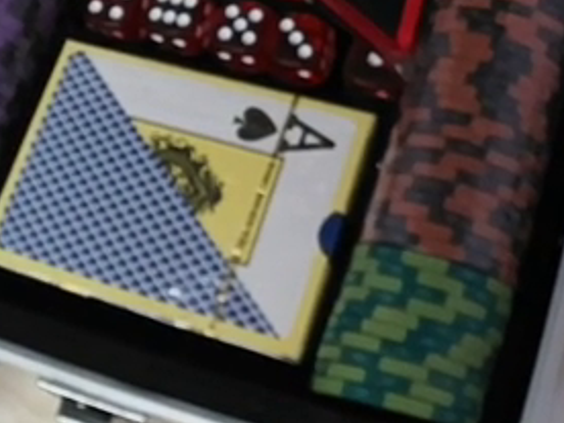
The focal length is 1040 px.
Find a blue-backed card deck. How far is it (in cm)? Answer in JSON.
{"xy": [174, 193], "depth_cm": 26.1}
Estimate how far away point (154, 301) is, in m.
0.251
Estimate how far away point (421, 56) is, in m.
0.254
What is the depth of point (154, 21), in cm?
28.9
